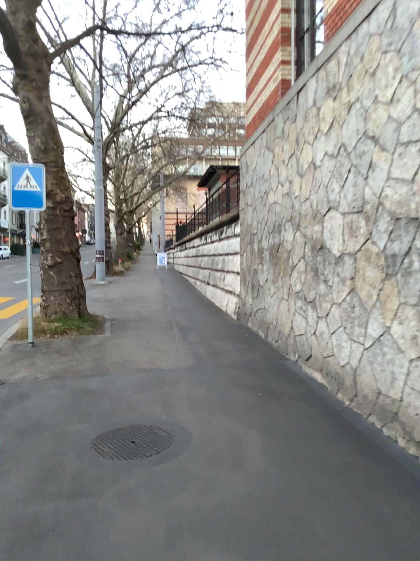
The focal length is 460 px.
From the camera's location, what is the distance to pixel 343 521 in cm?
261

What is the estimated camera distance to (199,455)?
3482 mm

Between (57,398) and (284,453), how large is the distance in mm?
2509

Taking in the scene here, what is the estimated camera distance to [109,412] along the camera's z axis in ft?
14.5

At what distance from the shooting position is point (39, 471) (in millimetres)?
3309

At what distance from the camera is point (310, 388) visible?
4.98 meters

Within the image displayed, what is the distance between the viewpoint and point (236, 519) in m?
2.67

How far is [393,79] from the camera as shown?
3.60 meters

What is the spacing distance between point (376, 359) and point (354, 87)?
252cm

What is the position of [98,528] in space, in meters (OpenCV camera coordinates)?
(-0.63, 1.44, 2.62)

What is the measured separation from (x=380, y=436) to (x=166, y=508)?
6.11 feet

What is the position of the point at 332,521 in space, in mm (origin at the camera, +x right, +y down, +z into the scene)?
(698, 1396, 2615)

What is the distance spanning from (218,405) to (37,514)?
2098 mm

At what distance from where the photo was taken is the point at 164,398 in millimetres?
4773

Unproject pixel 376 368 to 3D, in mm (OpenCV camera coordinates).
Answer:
(1446, 810, 3998)

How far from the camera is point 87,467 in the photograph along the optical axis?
11.0 ft
